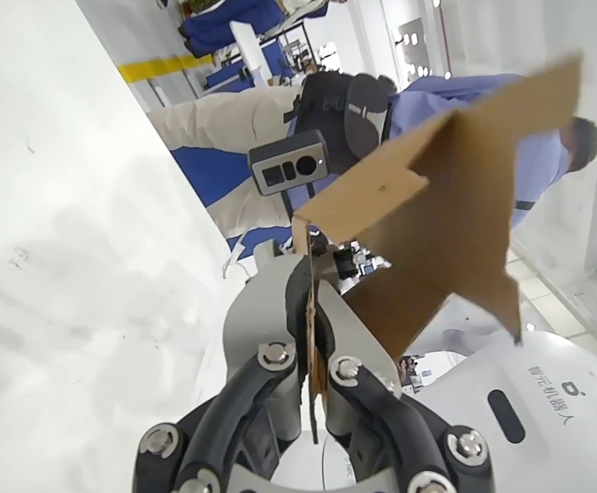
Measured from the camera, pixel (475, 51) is 608 cm away.
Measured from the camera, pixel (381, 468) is 7 cm away.
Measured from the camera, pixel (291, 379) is 8 cm away.
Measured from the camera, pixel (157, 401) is 40 cm away.
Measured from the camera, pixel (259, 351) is 9 cm away.
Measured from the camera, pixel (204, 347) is 54 cm away.
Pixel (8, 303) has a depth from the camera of 28 cm.
